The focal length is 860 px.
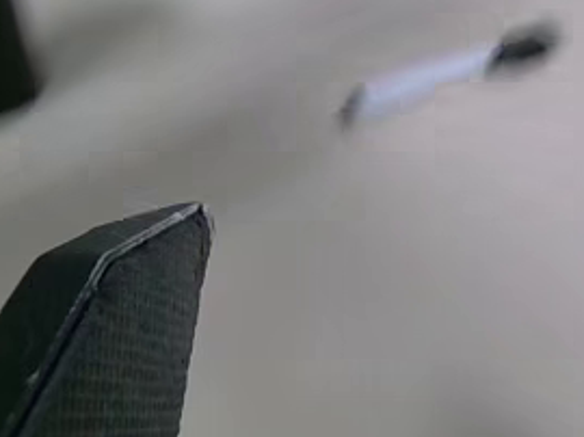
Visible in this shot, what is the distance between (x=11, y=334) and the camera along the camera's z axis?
0.070 metres

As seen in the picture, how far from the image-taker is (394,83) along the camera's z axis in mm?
356

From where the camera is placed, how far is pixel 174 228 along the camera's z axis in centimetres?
9.3

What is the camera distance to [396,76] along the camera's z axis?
0.364 metres

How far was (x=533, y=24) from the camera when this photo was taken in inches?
15.19

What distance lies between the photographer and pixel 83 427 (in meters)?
0.070

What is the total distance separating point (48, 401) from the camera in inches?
2.56

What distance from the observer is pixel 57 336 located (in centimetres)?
6.8

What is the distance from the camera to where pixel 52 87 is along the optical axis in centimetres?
40.5
